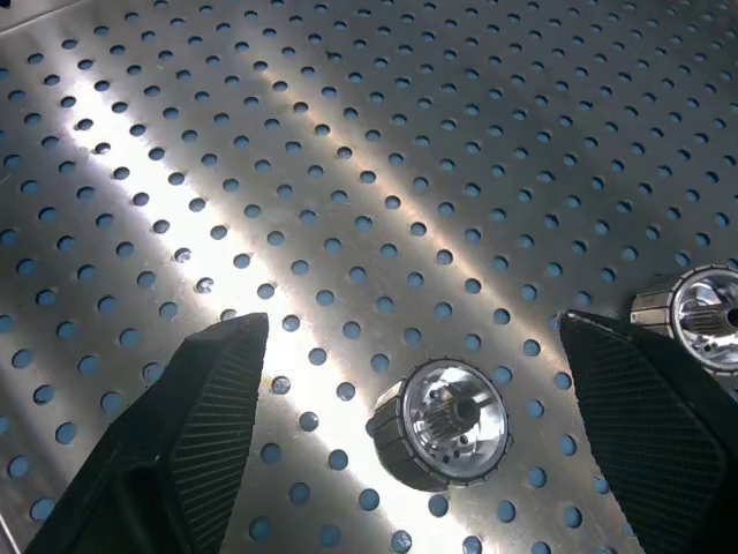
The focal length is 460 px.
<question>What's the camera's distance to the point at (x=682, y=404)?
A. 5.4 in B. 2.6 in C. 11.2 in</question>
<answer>B. 2.6 in</answer>
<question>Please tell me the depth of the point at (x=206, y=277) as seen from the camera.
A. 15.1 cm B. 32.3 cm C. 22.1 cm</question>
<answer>C. 22.1 cm</answer>
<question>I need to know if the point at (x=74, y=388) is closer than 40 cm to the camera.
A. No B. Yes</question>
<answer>B. Yes</answer>
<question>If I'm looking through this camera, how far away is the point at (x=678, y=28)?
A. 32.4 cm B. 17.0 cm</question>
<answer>A. 32.4 cm</answer>
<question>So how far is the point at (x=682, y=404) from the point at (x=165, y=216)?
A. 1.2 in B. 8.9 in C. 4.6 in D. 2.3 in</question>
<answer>B. 8.9 in</answer>
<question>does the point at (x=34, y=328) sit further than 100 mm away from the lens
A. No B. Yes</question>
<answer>B. Yes</answer>
